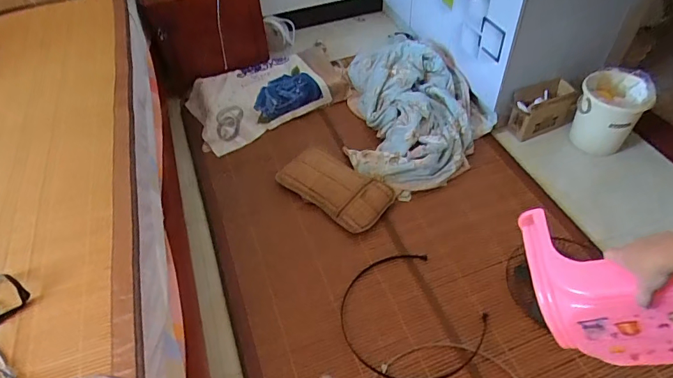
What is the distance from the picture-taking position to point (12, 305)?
81.2 cm

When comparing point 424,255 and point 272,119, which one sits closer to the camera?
point 424,255

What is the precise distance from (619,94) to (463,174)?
1.992 ft

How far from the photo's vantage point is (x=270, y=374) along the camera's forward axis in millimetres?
1284

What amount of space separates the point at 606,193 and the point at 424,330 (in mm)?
911

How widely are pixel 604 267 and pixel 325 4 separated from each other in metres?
1.802

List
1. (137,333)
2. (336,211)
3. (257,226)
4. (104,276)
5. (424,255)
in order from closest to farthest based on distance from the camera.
(137,333) → (104,276) → (424,255) → (336,211) → (257,226)

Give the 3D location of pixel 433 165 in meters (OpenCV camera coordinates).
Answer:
(0.351, -0.086, 1.596)

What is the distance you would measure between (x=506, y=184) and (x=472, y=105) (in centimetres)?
34.9

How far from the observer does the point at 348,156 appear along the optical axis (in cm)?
173.2

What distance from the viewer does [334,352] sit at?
1265mm

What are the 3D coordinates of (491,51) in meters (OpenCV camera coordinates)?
(0.550, -0.489, 1.574)

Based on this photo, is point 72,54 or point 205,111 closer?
point 72,54

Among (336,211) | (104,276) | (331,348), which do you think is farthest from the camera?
(336,211)

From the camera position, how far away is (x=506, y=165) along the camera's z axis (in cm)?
166.9

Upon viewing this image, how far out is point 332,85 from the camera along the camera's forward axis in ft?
6.503

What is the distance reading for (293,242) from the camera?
177.9cm

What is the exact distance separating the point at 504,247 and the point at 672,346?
77.3cm

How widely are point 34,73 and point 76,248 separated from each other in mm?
880

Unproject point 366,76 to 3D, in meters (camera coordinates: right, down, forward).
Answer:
(0.132, -0.489, 1.923)

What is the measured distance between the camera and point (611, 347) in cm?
72.1

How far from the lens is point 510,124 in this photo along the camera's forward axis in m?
1.631
